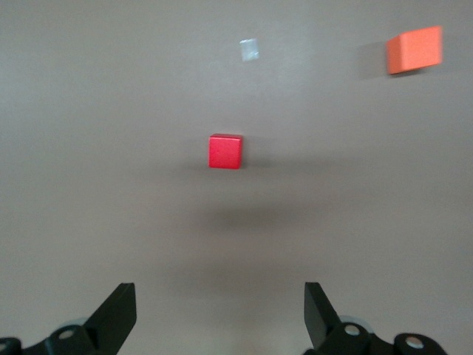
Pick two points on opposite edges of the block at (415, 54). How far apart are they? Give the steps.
Physical size ≈ 5.0 cm
Edges: (411, 31), (418, 68)
Apparent size = √((418 − 411)² + (68 − 31)²) = 38 px
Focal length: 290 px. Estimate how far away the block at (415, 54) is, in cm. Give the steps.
Depth = focal length × physical size ÷ apparent size = 290 × 5.0 ÷ 38 = 38.2 cm
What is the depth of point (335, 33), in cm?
43.3
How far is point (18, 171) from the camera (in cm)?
52.3
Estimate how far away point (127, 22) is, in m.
0.449
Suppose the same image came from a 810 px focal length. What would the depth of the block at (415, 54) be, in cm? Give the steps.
Depth = focal length × physical size ÷ apparent size = 810 × 5.0 ÷ 38 = 106.6 cm
